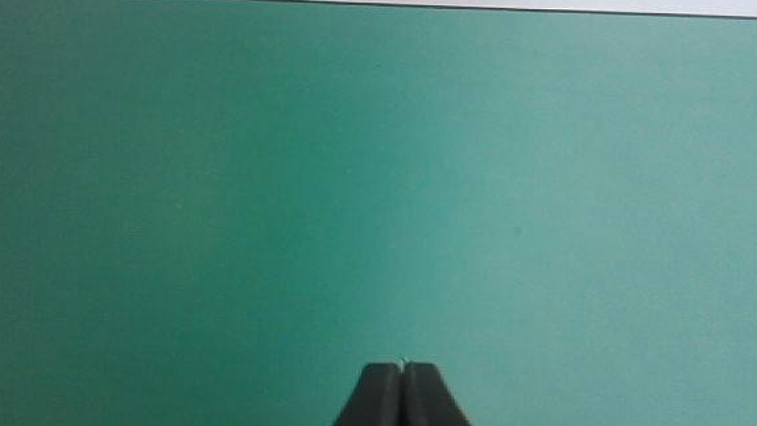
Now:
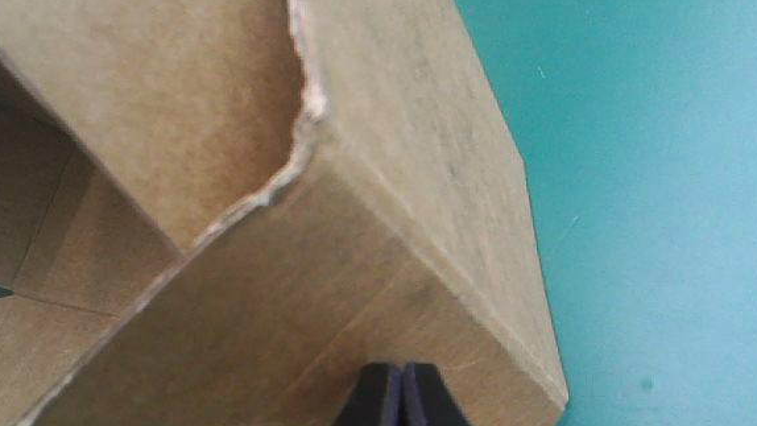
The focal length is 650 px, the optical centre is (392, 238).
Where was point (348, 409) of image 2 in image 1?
on the gripper
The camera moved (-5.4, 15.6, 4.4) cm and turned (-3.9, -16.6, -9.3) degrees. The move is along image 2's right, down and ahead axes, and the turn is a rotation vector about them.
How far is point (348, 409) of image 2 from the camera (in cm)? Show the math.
Match in image 1: it moves with the camera, so can't triangulate
Depth by eye ≈ 9.9 cm
